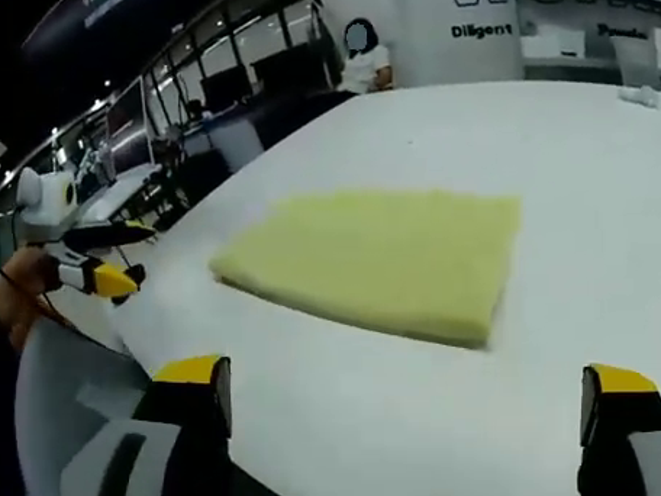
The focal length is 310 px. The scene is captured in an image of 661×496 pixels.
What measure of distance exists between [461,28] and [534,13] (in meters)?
0.65

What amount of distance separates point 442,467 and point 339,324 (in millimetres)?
161

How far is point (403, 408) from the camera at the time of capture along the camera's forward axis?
0.20 m

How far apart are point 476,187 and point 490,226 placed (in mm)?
95

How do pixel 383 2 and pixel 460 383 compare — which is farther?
pixel 383 2

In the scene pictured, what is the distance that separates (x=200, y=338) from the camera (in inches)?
13.24

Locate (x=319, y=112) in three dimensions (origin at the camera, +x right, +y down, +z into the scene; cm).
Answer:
(-11.7, -101.4, 216.3)

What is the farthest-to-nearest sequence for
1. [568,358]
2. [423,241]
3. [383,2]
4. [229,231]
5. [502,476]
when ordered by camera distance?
[383,2] > [229,231] > [423,241] > [568,358] > [502,476]

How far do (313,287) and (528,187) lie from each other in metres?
0.30

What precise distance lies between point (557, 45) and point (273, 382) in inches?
90.33

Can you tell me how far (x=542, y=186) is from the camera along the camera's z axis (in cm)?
32.8

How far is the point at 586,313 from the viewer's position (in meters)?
0.18

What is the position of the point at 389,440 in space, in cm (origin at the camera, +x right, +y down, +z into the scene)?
(3.3, 13.7, 18.3)

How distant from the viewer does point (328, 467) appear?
0.18m

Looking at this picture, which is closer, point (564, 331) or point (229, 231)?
point (564, 331)

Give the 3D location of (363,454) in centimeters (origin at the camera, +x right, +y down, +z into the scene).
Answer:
(1.4, 14.6, 18.1)

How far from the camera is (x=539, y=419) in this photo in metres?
0.15

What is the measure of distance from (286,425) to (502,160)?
46.1 centimetres

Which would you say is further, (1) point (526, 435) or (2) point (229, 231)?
(2) point (229, 231)

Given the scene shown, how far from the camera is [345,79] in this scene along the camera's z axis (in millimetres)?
2126

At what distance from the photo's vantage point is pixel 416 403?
0.20 metres

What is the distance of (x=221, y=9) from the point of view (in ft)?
10.85

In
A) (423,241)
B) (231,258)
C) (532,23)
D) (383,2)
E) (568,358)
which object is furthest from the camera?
(383,2)
